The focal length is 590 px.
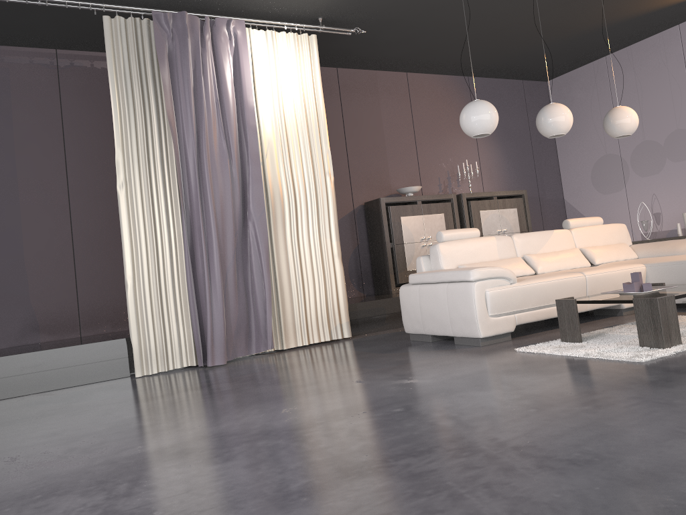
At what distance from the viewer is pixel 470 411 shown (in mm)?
2404

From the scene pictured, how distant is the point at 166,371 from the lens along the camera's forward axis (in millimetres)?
4643

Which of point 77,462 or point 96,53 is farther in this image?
point 96,53

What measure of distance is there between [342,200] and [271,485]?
16.9 feet

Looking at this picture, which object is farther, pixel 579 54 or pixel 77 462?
pixel 579 54

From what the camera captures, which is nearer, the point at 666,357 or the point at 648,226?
the point at 666,357

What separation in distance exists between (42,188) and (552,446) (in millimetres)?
5006

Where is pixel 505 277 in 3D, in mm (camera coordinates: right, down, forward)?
(1136, 343, 4150)

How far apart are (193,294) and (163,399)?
1263 mm

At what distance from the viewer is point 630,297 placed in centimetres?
348

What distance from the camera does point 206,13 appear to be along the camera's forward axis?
205 inches

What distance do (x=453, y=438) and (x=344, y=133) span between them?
5.25 meters

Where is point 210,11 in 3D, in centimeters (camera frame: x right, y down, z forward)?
(-116, -189, 519)

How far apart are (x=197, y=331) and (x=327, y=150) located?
2.01 meters

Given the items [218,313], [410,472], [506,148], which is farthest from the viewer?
[506,148]

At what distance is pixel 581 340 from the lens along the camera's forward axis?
143 inches

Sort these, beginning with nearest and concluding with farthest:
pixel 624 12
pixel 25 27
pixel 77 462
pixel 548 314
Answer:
1. pixel 77 462
2. pixel 548 314
3. pixel 25 27
4. pixel 624 12

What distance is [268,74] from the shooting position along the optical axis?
5.32 meters

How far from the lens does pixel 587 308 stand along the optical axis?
178 inches

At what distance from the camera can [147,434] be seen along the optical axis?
2666mm

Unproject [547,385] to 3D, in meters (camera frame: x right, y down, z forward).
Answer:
(0.93, 0.71, 2.70)

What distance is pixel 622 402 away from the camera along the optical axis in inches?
89.4

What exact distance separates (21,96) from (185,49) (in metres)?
1.79
